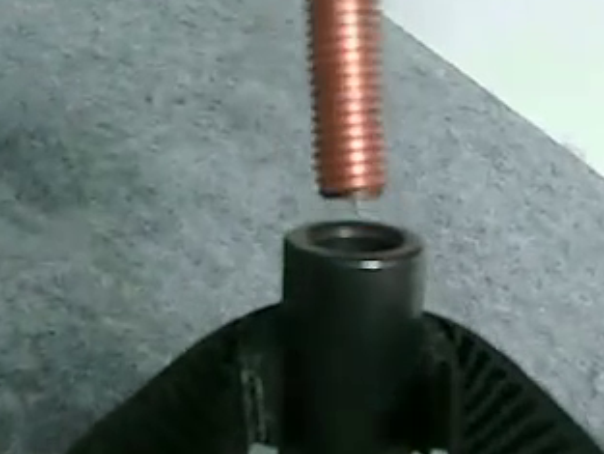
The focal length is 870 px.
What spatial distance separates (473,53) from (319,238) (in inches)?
16.43

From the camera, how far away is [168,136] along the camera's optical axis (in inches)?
14.33

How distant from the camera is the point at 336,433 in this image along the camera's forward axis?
0.378 ft

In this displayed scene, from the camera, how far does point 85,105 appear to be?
361 mm

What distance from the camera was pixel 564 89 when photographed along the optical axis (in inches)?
18.95

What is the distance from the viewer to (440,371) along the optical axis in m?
0.12

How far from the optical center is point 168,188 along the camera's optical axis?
33.9cm

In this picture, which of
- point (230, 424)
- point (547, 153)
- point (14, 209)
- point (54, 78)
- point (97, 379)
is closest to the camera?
point (230, 424)

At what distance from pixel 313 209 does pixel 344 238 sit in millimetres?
237

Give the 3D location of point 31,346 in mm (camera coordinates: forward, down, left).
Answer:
(264, 34, 77)

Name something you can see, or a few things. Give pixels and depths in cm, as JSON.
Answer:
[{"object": "black sleeve", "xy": [352, 368], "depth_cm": 11.3}]

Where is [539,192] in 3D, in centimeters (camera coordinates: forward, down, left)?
(44.0, -1.8, -12.2)

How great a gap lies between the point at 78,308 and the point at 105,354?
0.76 inches

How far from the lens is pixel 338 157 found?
0.381 feet

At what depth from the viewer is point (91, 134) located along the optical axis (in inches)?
13.67

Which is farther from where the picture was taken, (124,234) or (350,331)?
(124,234)

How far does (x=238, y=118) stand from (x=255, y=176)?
0.04 metres

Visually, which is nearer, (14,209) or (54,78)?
(14,209)
